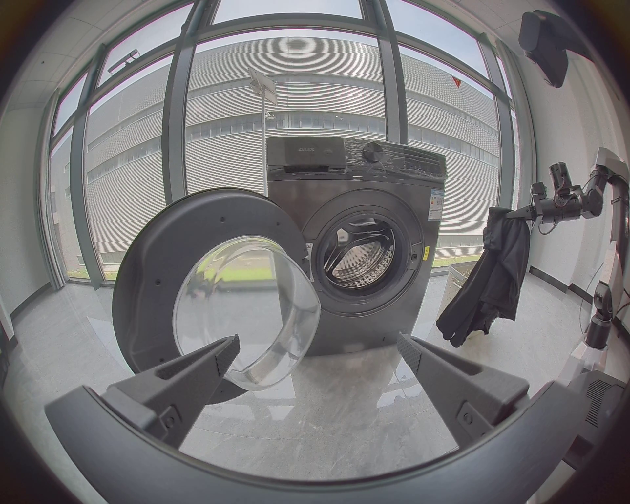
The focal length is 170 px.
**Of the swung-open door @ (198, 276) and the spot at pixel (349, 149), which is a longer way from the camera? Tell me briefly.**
Probably the spot at pixel (349, 149).

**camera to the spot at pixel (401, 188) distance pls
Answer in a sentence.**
It's 46.4 cm away.

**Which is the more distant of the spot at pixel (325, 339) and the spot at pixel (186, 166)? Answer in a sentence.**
I think the spot at pixel (186, 166).

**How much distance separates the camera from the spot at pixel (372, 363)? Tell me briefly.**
63.0 cm from the camera.

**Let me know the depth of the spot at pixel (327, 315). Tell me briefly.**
About 59.6 cm from the camera.

